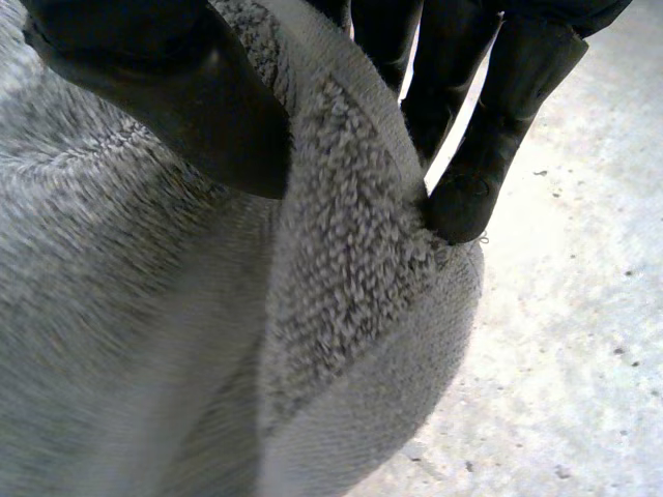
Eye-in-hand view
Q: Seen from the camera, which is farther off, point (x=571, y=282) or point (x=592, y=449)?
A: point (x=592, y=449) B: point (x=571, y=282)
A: B
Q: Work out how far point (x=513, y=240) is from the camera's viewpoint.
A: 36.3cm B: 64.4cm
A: B
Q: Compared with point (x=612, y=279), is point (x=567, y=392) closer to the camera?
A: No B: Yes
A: B
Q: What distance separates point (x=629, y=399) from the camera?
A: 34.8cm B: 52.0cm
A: B
